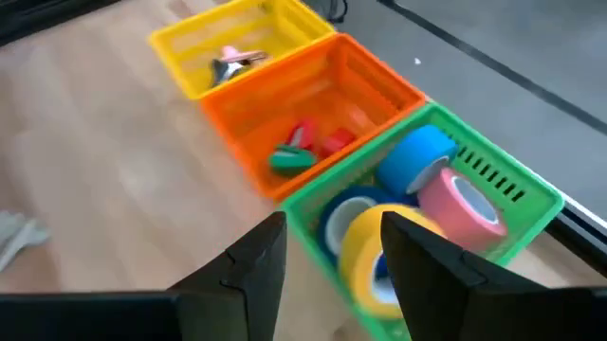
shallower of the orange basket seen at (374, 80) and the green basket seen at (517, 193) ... The green basket.
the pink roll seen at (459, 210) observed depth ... 19.7cm.
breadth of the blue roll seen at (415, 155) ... 3.5cm.
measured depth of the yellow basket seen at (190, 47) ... 32.5cm.
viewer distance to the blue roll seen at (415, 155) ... 21.4cm.
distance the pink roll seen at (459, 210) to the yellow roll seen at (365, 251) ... 7.8cm.
